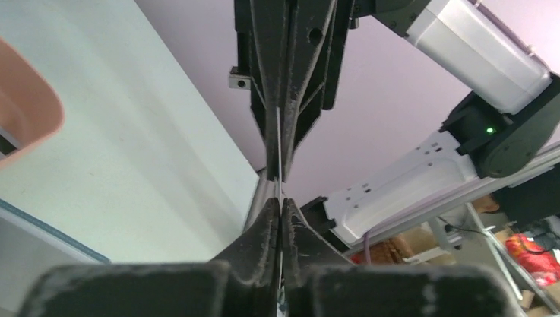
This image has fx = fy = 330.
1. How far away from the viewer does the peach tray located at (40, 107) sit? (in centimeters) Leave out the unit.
27.2
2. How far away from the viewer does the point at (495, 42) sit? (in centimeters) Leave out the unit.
30.1
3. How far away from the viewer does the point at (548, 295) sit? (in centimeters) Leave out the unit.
310.1
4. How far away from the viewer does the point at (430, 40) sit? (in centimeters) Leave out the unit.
29.2
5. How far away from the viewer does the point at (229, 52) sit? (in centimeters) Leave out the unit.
69.6
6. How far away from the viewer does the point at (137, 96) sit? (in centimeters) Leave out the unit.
46.2
